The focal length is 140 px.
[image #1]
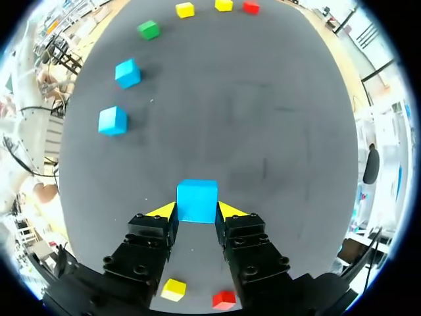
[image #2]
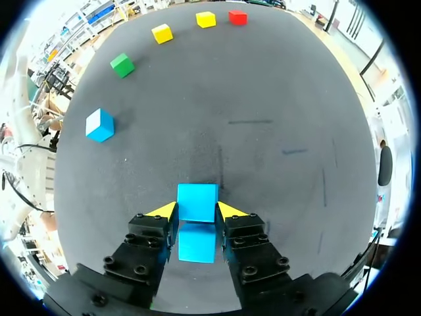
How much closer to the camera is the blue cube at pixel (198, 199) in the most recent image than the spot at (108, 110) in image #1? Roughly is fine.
5 cm

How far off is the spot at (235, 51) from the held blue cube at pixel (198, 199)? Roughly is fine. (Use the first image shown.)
about 23 cm

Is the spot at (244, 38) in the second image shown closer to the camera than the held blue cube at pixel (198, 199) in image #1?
no

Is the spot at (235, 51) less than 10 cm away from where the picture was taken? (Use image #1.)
no

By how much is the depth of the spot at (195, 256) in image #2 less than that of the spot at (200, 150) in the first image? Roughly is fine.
8 cm

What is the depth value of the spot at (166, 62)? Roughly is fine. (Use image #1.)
about 18 cm

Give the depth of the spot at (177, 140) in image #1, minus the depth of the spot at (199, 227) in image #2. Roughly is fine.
8 cm

